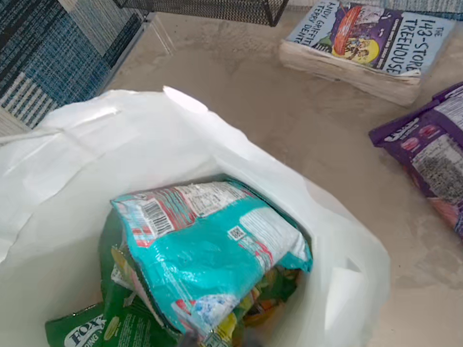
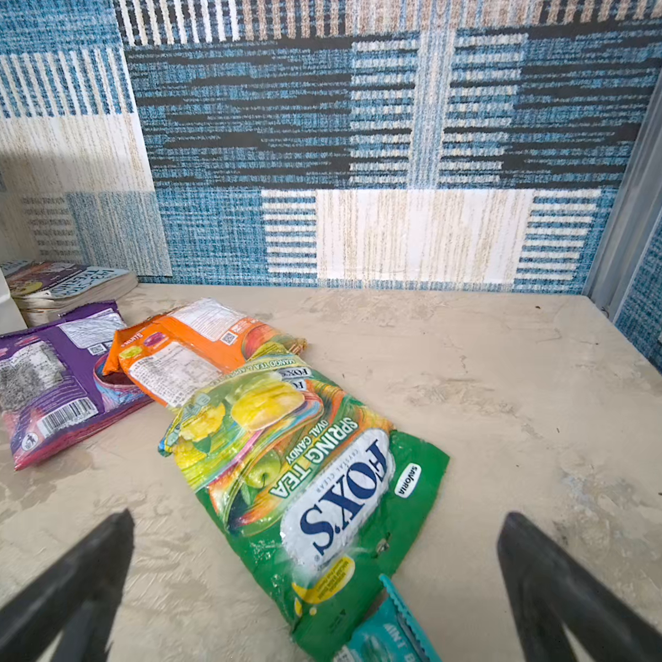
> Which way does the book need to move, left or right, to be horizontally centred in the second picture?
Right
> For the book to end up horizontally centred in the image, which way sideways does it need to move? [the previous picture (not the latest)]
Left
